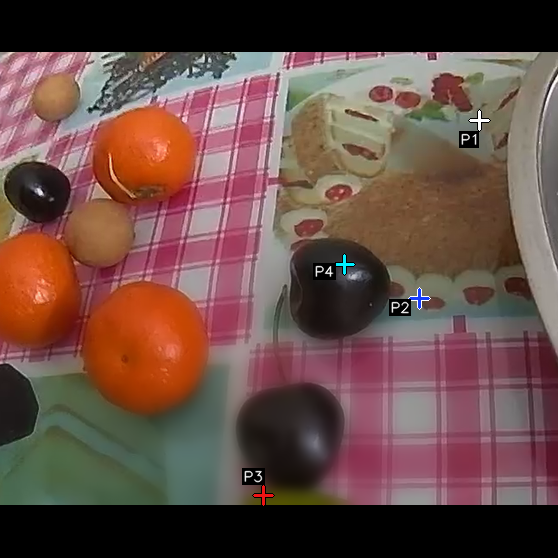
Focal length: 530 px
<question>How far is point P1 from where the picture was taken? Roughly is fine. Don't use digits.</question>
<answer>seventeen centimetres</answer>
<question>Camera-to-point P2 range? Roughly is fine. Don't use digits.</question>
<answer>fifteen centimetres</answer>
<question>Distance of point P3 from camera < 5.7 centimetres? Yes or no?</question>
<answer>no</answer>
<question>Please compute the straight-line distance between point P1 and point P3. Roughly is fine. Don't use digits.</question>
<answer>fourteen centimetres</answer>
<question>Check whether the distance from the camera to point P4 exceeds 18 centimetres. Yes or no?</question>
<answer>no</answer>
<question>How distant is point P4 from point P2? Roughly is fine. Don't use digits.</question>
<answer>three centimetres</answer>
